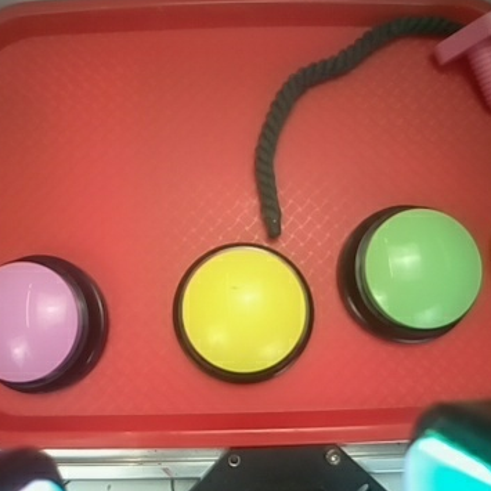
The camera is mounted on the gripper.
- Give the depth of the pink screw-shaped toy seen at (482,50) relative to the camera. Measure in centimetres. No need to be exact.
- 29 centimetres or so.
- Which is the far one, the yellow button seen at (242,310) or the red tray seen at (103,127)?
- That would be the red tray.
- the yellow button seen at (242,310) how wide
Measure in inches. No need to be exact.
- Approximately 3 inches.
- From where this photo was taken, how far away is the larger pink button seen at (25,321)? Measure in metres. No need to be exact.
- I'd estimate 0.25 metres.
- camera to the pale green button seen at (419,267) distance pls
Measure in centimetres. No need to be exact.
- Roughly 26 centimetres from the viewpoint.
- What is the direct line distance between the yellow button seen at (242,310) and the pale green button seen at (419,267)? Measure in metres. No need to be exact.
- They're about 0.10 metres apart.
